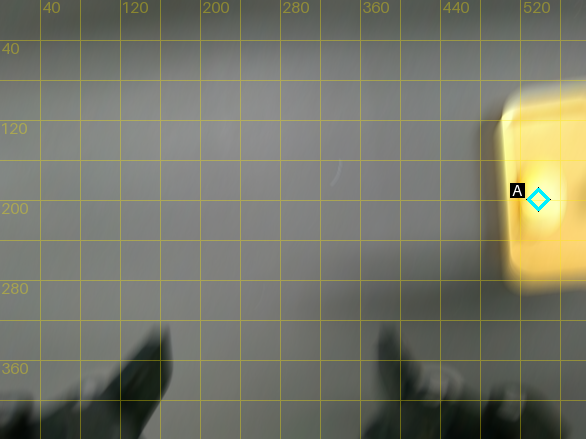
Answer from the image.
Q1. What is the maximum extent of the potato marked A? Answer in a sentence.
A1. Physically, the potato marked A is about 90 millimetres in length.

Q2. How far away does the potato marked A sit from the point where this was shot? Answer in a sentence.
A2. Along the camera's viewing axis, the potato marked A is 461 millimetres out.

